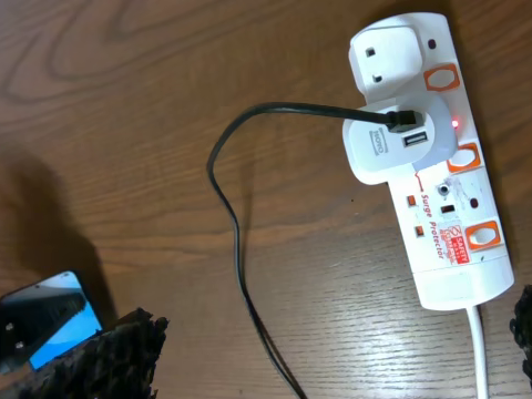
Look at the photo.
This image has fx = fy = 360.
### Would the hand remain short of the phone following a 20 in forward move along its axis? (yes/no)
no

### Range to the white adapter near column 427, row 160 in inches?
about 8.5 in

### How far sideways must you move the gripper to be aligned with the white adapter near column 427, row 160 in inches?
right by 2.5 in

